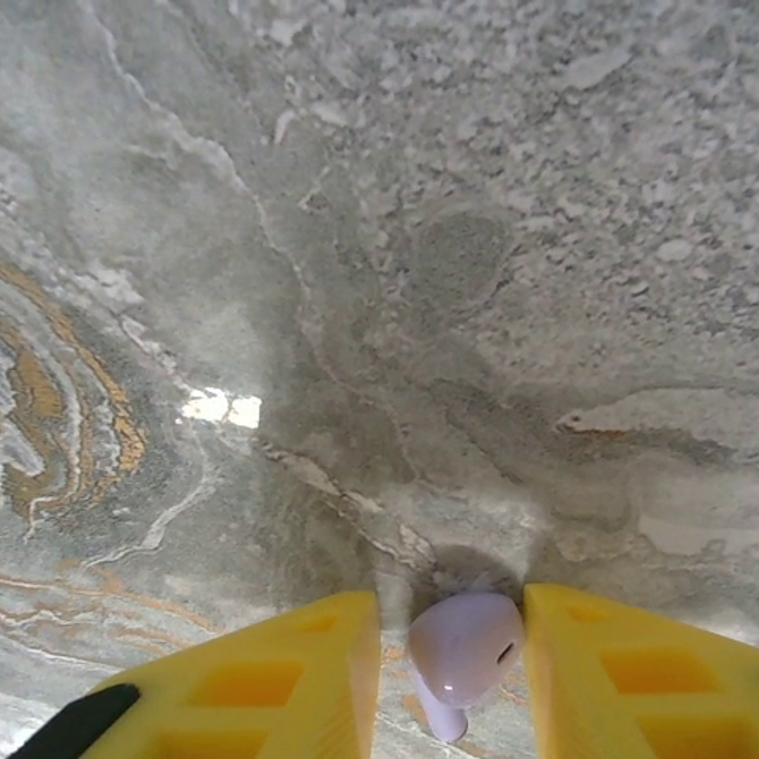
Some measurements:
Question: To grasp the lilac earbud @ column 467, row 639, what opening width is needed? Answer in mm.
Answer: 15

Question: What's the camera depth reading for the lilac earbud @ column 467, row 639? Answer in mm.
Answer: 87

